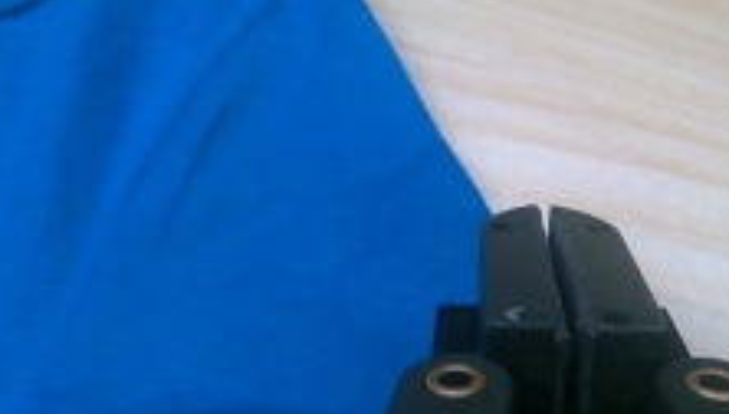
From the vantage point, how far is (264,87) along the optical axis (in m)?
0.162

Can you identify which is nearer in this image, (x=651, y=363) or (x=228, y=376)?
(x=651, y=363)

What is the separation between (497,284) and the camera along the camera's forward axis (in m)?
0.083

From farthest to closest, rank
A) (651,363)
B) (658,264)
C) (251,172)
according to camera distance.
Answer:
(251,172)
(658,264)
(651,363)

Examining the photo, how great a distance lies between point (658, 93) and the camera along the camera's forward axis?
0.150 m

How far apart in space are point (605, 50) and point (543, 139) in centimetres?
3.0

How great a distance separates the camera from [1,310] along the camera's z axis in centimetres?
14.2

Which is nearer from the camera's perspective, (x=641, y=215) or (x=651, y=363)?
(x=651, y=363)

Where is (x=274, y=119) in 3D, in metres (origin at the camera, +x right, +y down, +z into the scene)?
(-0.018, -0.019, 0.157)

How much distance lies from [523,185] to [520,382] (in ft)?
0.240

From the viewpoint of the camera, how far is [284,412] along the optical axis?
12.4cm

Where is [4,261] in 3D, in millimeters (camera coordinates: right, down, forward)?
(-68, 10, 148)

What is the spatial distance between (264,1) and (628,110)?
0.090m

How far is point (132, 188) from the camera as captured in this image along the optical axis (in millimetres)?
151

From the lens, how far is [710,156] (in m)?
0.139

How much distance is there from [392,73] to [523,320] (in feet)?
0.313

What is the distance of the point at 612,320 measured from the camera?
7.4cm

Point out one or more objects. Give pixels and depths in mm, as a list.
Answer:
- sleeve (320,146): 152 mm
